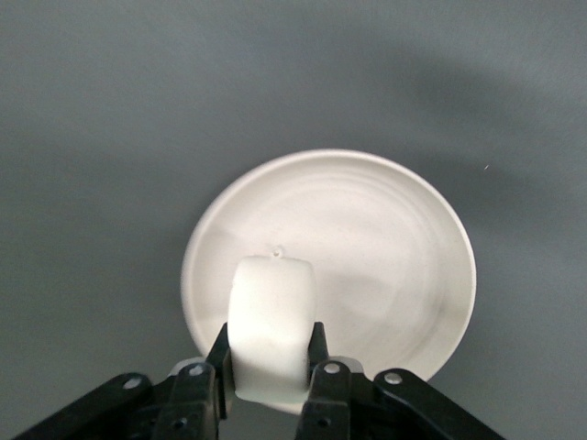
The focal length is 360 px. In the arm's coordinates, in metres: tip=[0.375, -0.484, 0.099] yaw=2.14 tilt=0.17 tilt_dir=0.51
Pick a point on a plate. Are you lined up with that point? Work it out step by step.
Plate: at (383, 242)
Where the gripper would land: (274, 358)
Offset right in the image ~ 0.074 m
Offset up in the image ~ 0.021 m
Image right, in the arm's axes = (cos(yaw), sin(yaw)) = (cos(2.14), sin(2.14)) = (-0.539, 0.842)
Image up, in the arm's axes = (-sin(yaw), cos(yaw)) = (-0.842, -0.539)
Move = offset right * image right + offset up * image up = 0.074 * (-0.539, 0.842) + 0.021 * (-0.842, -0.539) = (-0.058, 0.051) m
New position = tip + move = (0.375, -0.484) + (-0.058, 0.051) = (0.317, -0.433) m
Distance to move = sqrt((-0.058)**2 + 0.051**2) = 0.077 m
Lined up (within 0.02 m)? 0.077 >= 0.02, so no
